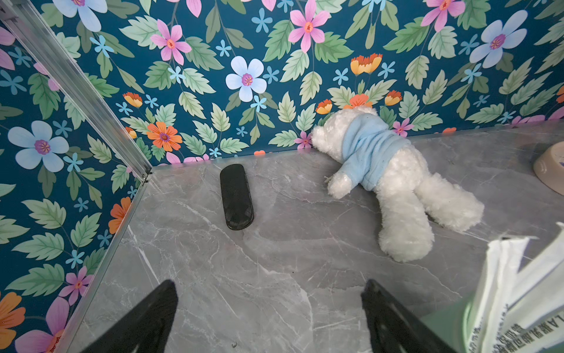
The teddy bear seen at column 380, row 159: nearer than 60 cm to the end effector's fingertips?
[A] Yes [B] No
-> A
How far ahead of the fingertips is the light-blue sweater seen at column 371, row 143, measured along the gripper's pointing direction?
[A] 28.5 cm [B] 58.2 cm
-> A
gripper to the light-blue sweater: go left or go right?
[A] right [B] left
-> A
